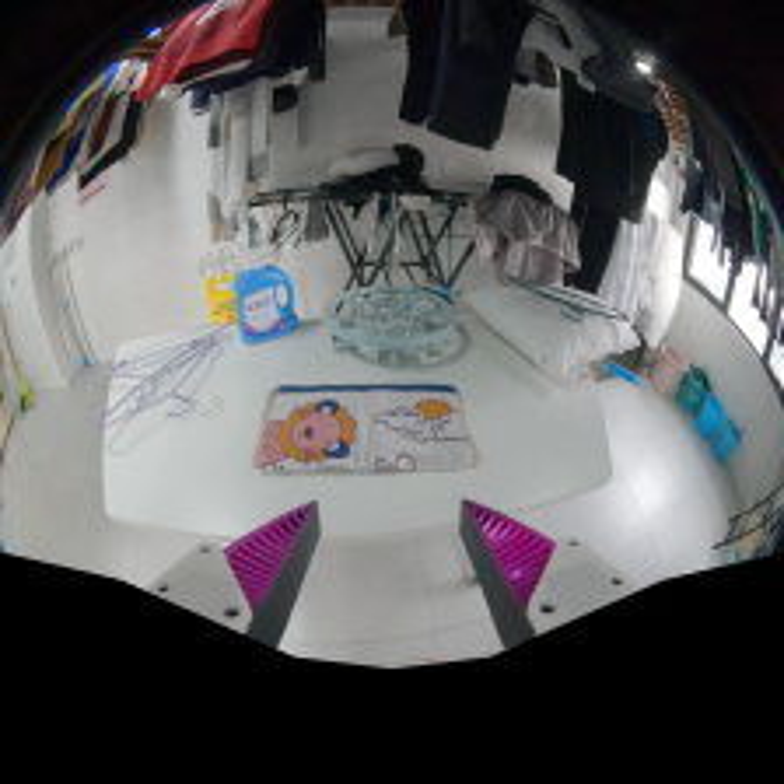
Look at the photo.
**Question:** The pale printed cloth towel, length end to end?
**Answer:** ~34.6 centimetres

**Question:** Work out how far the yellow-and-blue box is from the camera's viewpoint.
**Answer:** ~148.8 centimetres

